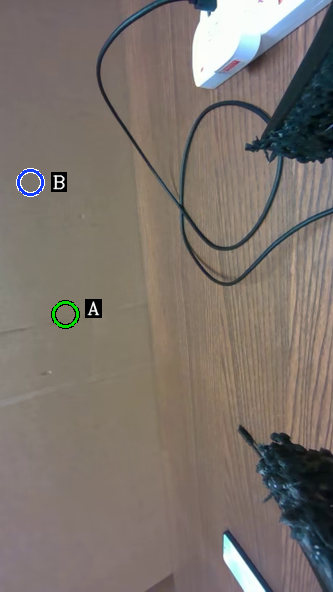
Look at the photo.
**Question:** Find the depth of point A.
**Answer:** ~58.4 centimeters

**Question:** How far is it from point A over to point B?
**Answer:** ~24.3 centimeters

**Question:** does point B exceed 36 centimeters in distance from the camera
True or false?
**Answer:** true

